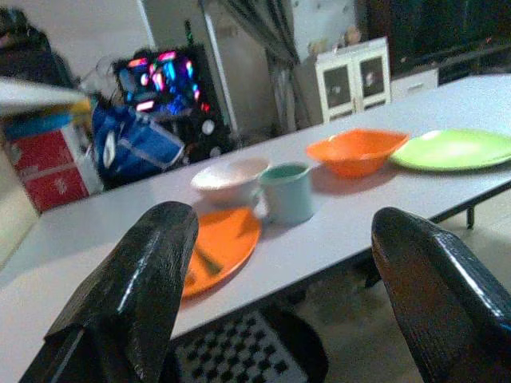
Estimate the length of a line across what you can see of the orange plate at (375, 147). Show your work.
Real size ≈ 16.9 cm
Opposite edges: (324, 163), (408, 137)
Apparent size = √((408 − 324)² + (163 − 137)²) = 88 px
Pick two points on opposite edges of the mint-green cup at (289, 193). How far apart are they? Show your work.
Real size ≈ 7.1 cm
Opposite edges: (264, 196), (310, 191)
Apparent size = √((310 − 264)² + (196 − 191)²) = 46 px
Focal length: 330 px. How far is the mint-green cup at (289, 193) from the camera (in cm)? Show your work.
Depth = focal length × real size / apparent size = 330 × 7.1 / 46 = 50.9 cm
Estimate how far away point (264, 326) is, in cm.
93.9
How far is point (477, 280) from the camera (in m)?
0.062
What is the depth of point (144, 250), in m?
0.070
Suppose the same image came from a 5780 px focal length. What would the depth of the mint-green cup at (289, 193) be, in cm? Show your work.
Depth = focal length × real size / apparent size = 5780 × 7.1 / 46 = 892.1 cm
